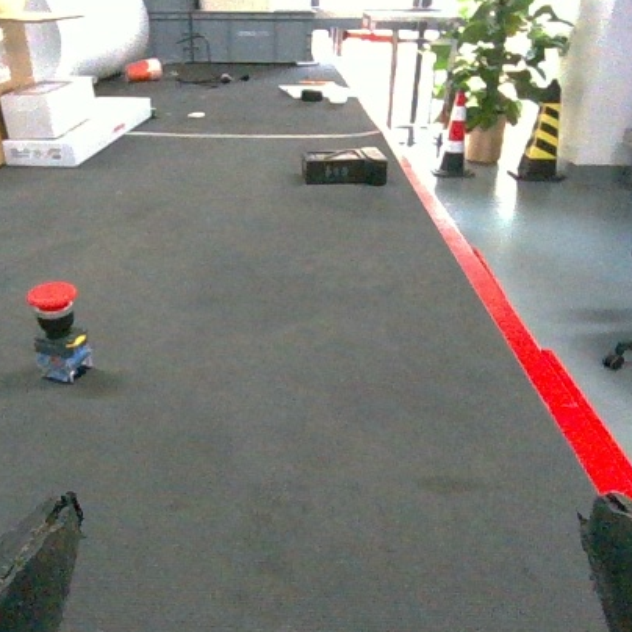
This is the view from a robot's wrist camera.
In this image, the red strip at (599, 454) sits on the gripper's right.
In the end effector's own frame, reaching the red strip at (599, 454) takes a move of 22.9 cm to the right, 21.6 cm down and 29.6 cm forward.
